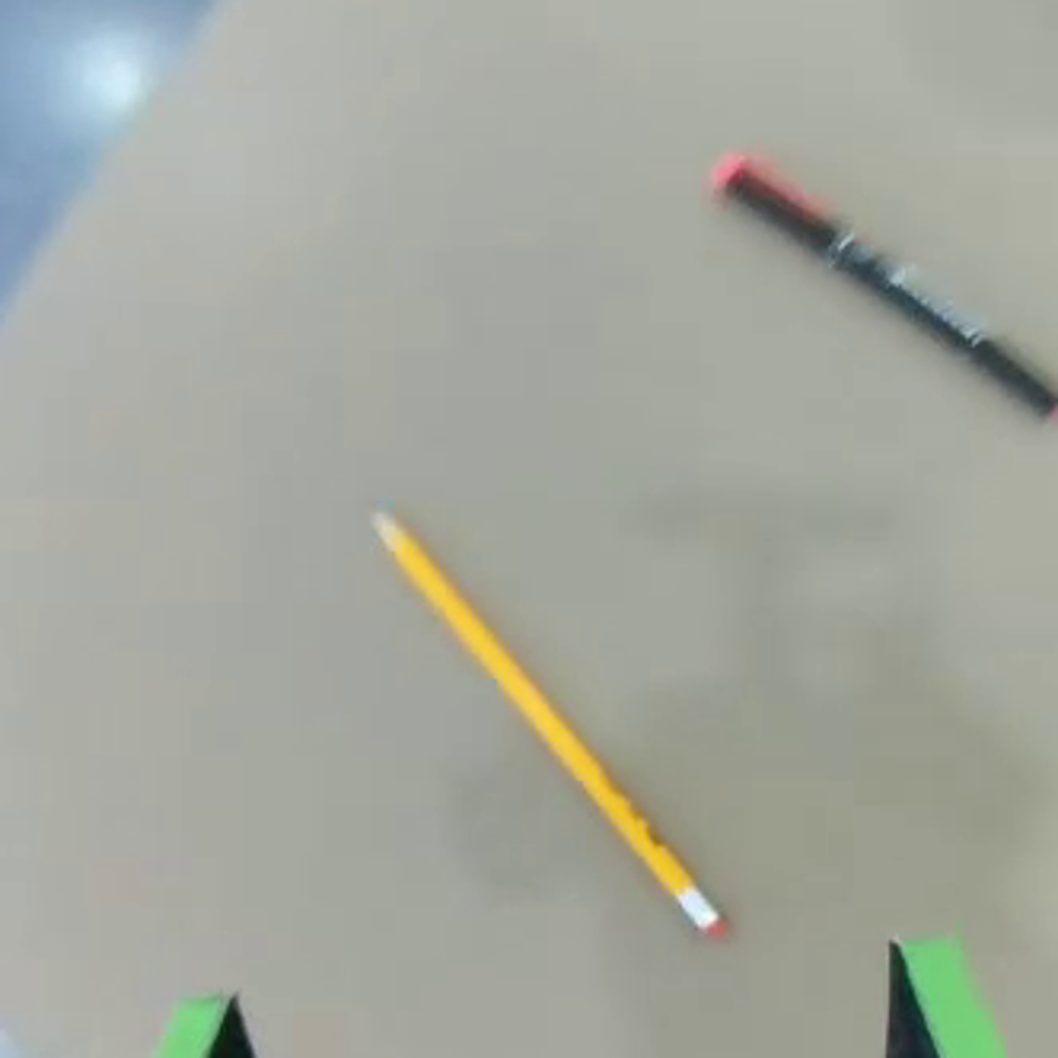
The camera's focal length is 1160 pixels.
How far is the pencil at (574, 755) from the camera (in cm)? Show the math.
True span ≈ 18.7 cm
Opposite edges: (375, 513), (723, 937)
Span in the image = √((723 − 375)² + (937 − 513)²) = 549 px
Depth = focal length × true span / span in the image = 1160 × 18.7 / 549 = 39.5 cm
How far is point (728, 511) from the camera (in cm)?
36.9
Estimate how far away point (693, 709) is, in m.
0.376
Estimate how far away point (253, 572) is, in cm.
41.3
